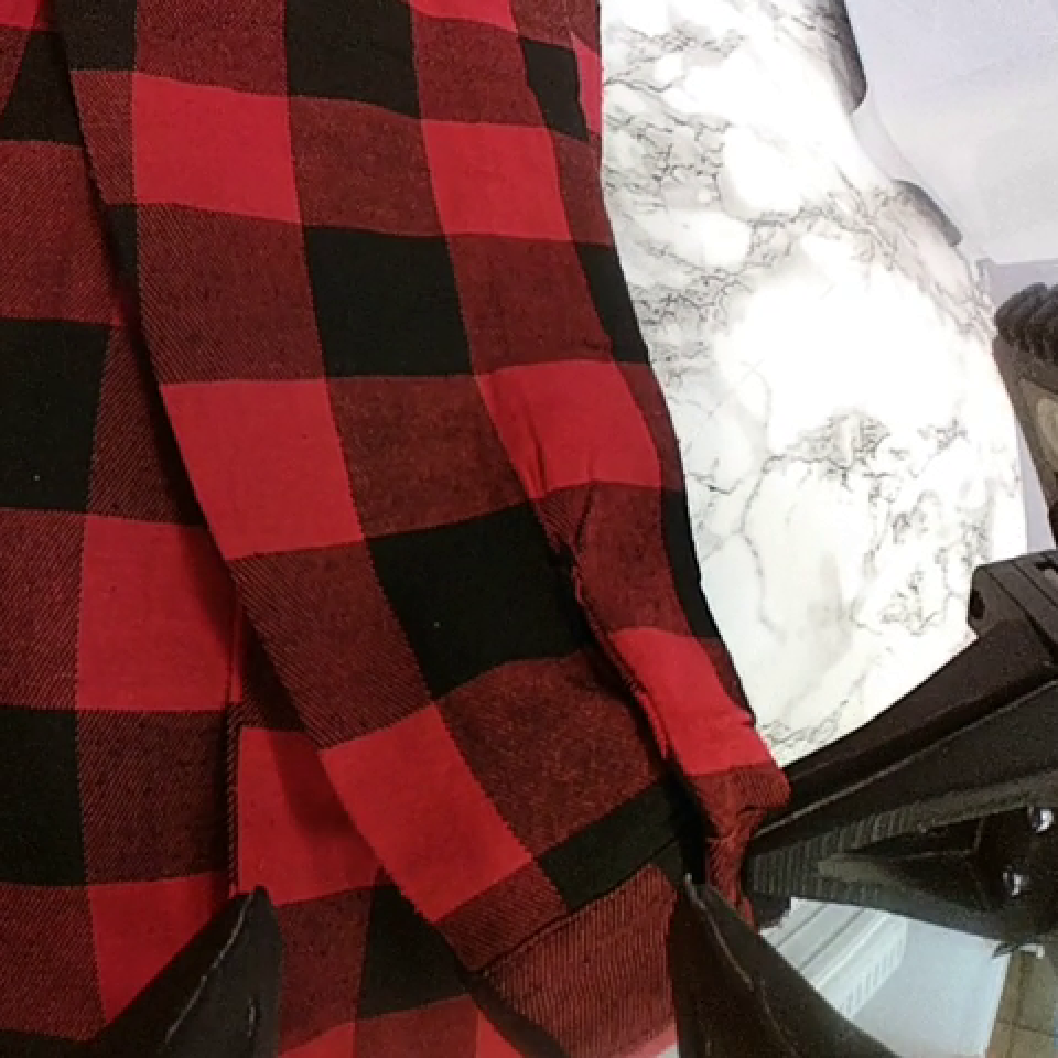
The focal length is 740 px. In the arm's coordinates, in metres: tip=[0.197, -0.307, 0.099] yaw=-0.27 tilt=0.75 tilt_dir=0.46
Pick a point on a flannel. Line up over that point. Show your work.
Flannel: at (221, 545)
Spot straight below the gripper: (288, 801)
Offset right in the image ≈ -0.015 m
Offset up in the image ≈ 0.056 m
Image right, in the arm's axes = (cos(yaw), sin(yaw)) = (cos(-0.27), sin(-0.27)) = (0.964, -0.267)
Image up, in the arm's axes = (-sin(yaw), cos(yaw)) = (0.267, 0.964)
Move = offset right · image right + offset up · image up = -0.015 · (0.964, -0.267) + 0.056 · (0.267, 0.964) = (0.000, 0.058) m
Target = tip + move = (0.197, -0.307) + (0.000, 0.058) = (0.197, -0.249) m
Length of the move = √(0.000² + 0.058²) = 0.058 m
Lined up to begin with (within 0.02 m)? 0.058 ≥ 0.02, so no
